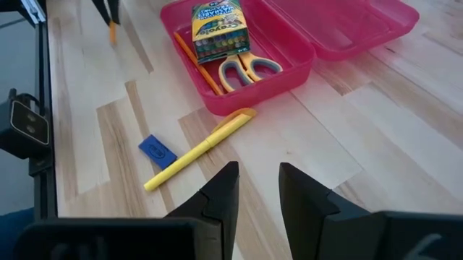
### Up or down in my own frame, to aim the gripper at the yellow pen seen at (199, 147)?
down

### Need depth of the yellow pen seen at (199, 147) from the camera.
24.0 centimeters

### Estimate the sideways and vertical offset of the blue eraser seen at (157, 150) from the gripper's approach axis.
left 9.2 centimeters, down 5.0 centimeters

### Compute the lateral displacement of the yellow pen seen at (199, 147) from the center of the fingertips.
left 4.7 centimeters

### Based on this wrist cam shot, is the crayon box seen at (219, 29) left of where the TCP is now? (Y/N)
Y

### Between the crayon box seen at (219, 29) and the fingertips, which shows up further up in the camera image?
the crayon box seen at (219, 29)

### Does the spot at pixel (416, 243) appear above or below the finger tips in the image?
below

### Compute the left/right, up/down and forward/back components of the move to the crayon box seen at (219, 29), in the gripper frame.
left 3.1 centimeters, up 7.2 centimeters, forward 22.5 centimeters

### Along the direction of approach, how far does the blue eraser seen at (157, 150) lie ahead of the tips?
12.7 centimeters

